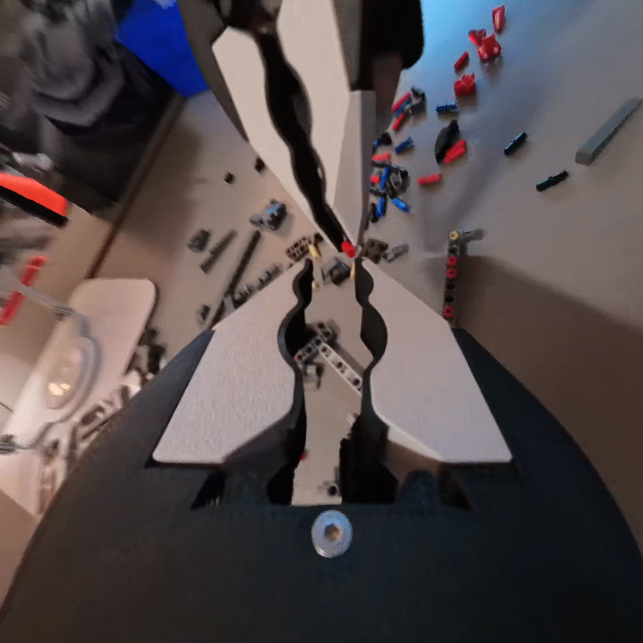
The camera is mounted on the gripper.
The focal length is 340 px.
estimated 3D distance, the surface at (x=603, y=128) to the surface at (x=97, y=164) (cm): 54.7
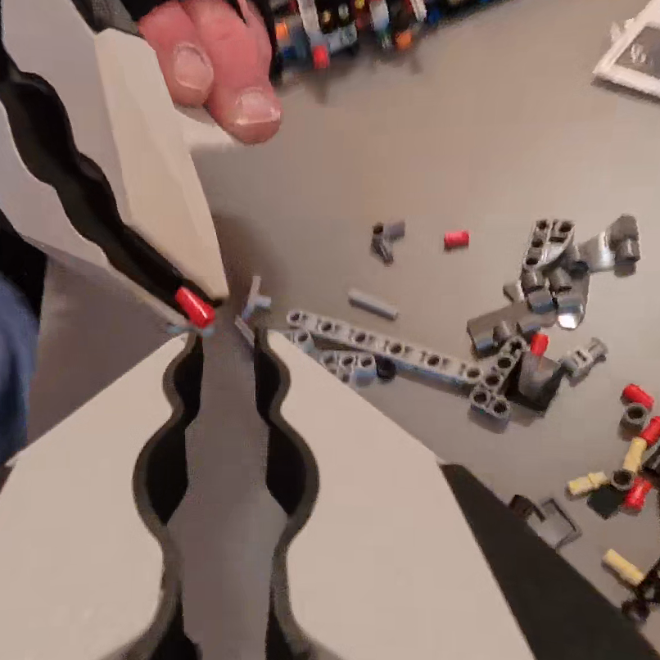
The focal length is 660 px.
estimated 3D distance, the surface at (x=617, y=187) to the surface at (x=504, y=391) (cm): 9.7
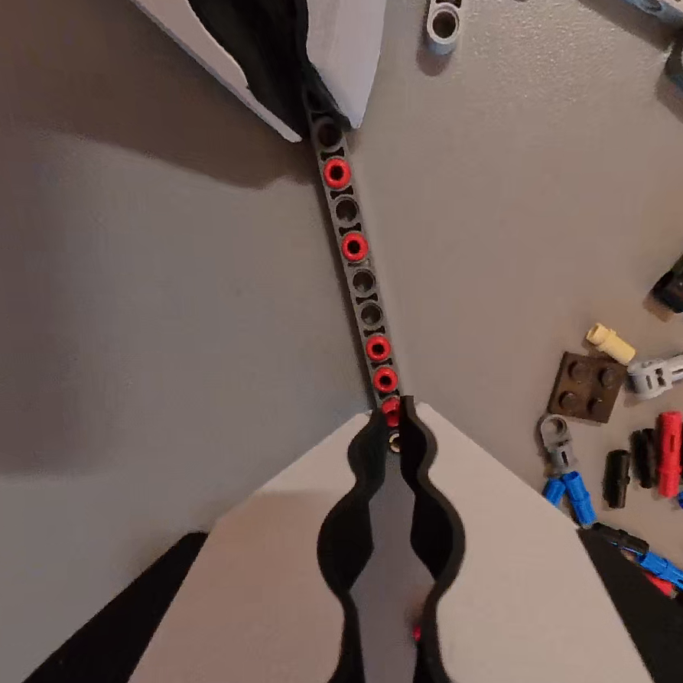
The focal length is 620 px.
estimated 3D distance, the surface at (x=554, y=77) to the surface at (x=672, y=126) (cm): 2.9
